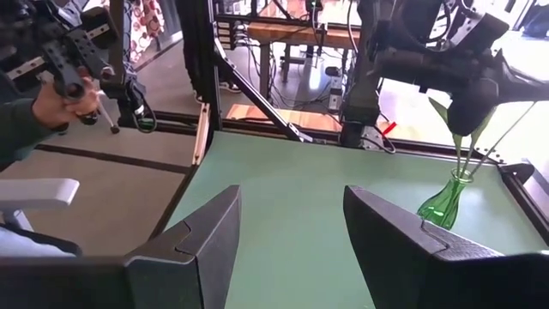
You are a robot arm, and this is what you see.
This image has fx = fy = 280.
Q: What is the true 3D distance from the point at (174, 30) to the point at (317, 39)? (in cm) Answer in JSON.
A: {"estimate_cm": 279.4}
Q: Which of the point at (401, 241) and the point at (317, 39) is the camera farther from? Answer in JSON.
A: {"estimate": "point at (317, 39)"}
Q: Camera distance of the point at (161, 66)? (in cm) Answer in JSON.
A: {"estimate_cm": 327.1}
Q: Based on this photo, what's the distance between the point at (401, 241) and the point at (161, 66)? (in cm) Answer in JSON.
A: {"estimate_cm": 362.7}
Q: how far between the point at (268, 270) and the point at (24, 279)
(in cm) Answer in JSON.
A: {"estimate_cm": 48.0}
